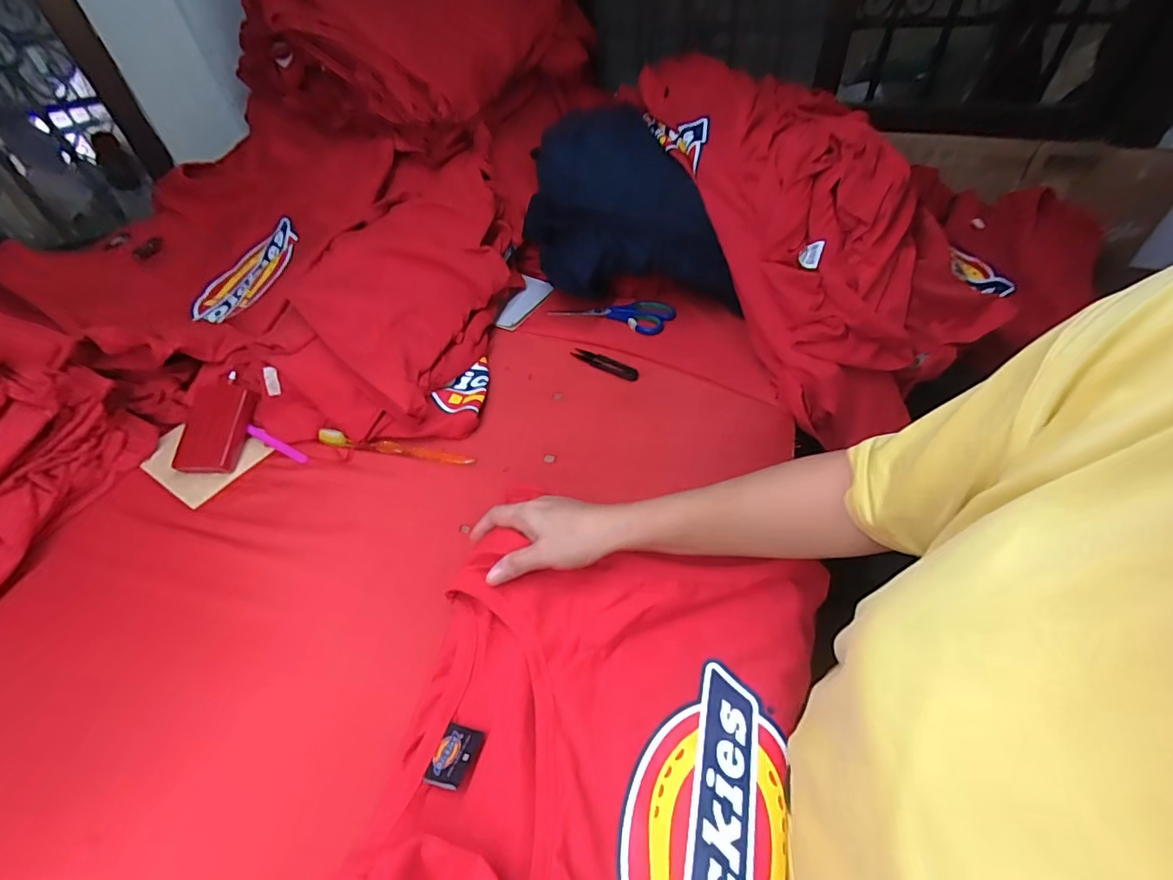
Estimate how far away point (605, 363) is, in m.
0.669
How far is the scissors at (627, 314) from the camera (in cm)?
73.3
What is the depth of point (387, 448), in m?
0.560
